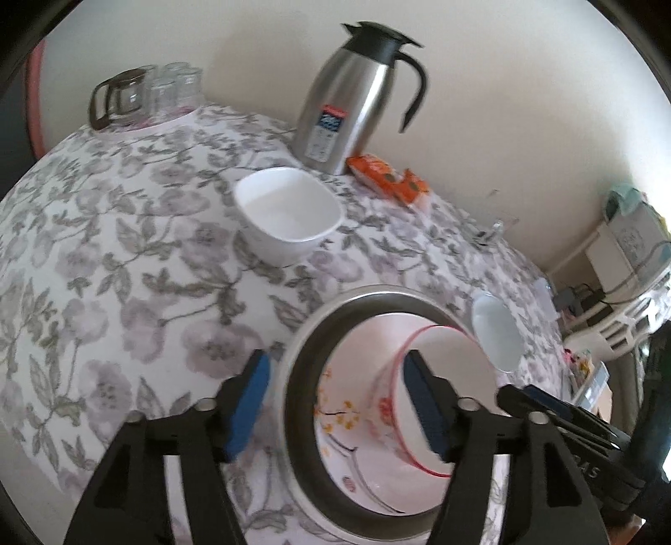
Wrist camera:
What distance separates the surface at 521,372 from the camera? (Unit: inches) 13.3 in
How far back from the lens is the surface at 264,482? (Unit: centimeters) 16.2 cm
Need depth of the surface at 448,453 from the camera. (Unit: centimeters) 6.2 cm
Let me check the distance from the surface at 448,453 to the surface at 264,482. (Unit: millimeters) 174 mm
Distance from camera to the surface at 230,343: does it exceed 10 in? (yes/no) no
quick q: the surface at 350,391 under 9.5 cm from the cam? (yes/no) no
